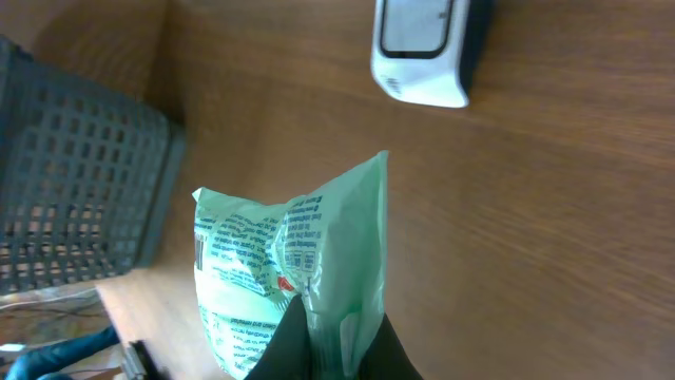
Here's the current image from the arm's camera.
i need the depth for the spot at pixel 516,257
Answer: 0.289 m
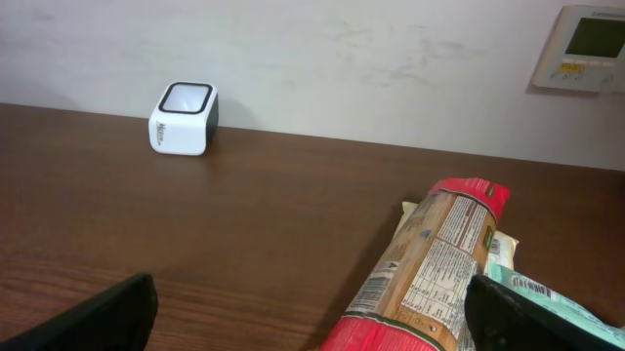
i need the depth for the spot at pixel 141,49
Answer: 0.580 m
